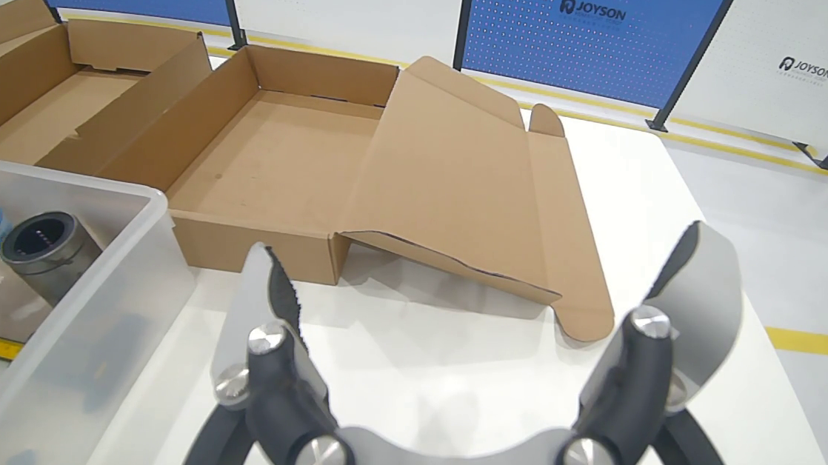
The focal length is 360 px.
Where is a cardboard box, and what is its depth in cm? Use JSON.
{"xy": [286, 151], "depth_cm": 42.7}
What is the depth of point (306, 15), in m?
2.203
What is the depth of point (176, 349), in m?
0.256
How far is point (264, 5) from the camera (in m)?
2.181
